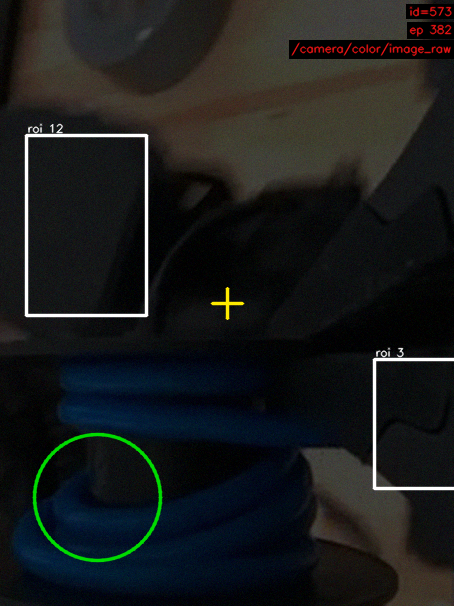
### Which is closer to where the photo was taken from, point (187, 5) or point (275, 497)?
point (275, 497)

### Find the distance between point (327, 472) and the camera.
46.6 cm

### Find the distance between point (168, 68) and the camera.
60.7 cm

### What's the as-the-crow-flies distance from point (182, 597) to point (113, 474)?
2.2 cm

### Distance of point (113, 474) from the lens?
11.7 cm

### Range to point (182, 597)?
10.7 cm

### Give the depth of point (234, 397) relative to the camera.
10.8 cm

